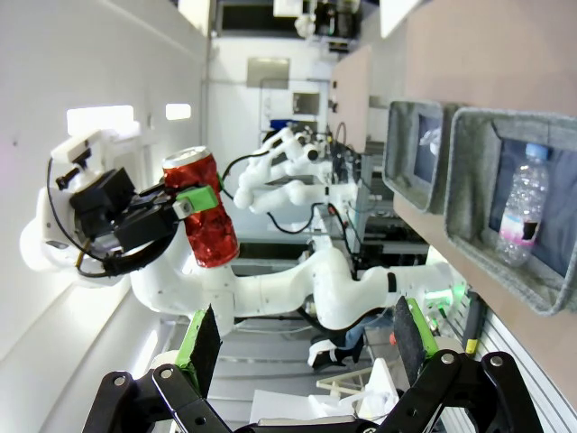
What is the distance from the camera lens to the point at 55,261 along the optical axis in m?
0.339

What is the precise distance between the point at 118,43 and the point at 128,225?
9.561 feet

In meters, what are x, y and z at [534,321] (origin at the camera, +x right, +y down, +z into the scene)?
(0.357, 0.139, 0.366)

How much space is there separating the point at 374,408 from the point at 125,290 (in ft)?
8.011

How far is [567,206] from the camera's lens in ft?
1.018

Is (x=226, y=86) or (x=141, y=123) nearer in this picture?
(x=141, y=123)

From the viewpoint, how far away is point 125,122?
269.0 cm

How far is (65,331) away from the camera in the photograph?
1.752 meters

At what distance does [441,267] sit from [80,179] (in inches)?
35.37

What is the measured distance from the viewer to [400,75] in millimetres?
2093

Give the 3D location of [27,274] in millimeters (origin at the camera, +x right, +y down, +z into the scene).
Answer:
(-1468, 279, 1444)

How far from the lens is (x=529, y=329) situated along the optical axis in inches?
14.69

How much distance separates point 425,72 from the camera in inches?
28.69

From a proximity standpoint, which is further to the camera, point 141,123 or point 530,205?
point 141,123

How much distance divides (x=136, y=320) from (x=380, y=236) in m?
2.410

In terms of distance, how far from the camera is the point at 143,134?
2997 mm

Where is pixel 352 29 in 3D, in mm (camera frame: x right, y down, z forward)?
(985, -2912, 4242)

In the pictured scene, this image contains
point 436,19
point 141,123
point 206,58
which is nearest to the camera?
point 436,19

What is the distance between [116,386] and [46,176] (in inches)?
82.94

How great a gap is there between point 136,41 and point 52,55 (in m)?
1.403

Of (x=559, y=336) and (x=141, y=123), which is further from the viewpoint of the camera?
(x=141, y=123)

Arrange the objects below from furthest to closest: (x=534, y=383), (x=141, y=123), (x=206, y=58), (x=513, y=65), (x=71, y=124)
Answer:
1. (x=206, y=58)
2. (x=141, y=123)
3. (x=71, y=124)
4. (x=534, y=383)
5. (x=513, y=65)

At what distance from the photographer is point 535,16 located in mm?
313
